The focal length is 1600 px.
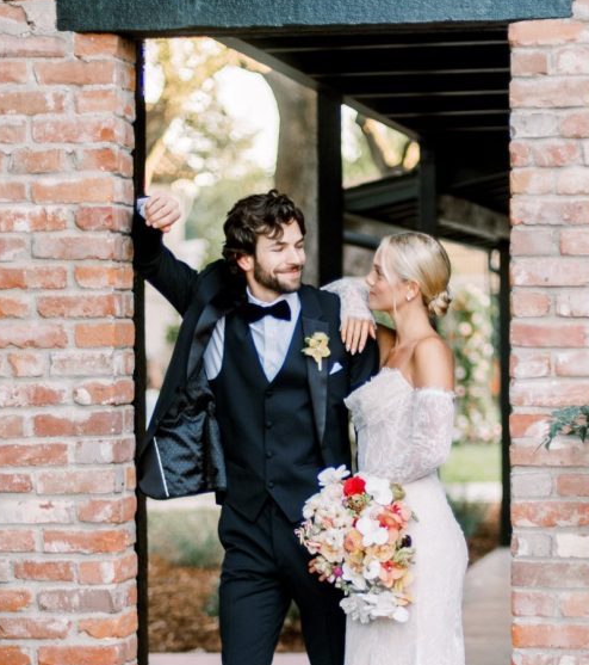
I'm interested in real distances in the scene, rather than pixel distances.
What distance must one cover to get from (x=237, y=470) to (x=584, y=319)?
1100 mm

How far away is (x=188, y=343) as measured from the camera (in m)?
4.72

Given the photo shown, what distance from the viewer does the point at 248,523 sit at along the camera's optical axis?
4.71 m

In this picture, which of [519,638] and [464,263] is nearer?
[519,638]

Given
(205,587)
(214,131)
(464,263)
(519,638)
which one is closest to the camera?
(519,638)

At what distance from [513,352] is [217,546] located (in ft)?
28.7

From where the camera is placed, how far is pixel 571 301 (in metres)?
4.68

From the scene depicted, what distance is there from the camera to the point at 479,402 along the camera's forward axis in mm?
24249

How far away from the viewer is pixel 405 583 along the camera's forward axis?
14.7ft

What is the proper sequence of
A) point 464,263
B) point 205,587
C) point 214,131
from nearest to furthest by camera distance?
point 205,587, point 214,131, point 464,263

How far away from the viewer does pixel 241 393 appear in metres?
4.74

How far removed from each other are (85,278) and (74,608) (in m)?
0.98

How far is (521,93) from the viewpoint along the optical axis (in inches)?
185

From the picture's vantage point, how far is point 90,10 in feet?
15.5

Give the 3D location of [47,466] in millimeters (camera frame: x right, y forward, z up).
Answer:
(-736, 4724, -396)

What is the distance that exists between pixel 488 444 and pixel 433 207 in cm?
2097

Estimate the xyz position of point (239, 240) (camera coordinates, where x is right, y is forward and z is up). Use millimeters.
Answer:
(-163, 4712, 267)

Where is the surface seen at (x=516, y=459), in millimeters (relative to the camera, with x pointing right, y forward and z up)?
(644, 4665, -367)

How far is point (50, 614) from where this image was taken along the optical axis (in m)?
4.71

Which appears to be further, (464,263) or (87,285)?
(464,263)

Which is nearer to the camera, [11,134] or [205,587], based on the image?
[11,134]

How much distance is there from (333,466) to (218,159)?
1778cm

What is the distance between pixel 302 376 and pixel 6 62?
4.18ft
